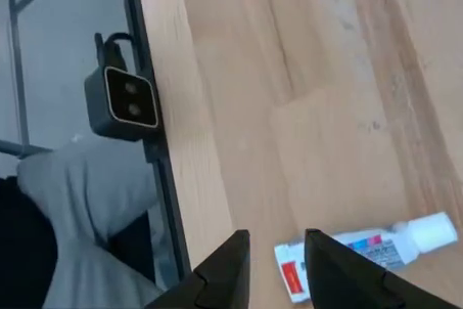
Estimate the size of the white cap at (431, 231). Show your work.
Physical size ≈ 2.0 cm
Opposite edges: (412, 239), (452, 224)
Size in pixels = √((452 − 412)² + (239 − 224)²) = 43 px
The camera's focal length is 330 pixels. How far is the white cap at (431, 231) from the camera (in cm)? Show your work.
Depth = focal length × physical size ÷ size in pixels = 330 × 2.0 ÷ 43 = 15.3 cm
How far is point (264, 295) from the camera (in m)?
0.224
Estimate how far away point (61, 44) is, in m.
1.715
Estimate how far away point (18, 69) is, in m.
1.906
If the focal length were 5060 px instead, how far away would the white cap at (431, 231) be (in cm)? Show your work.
Depth = focal length × physical size ÷ size in pixels = 5060 × 2.0 ÷ 43 = 235.3 cm
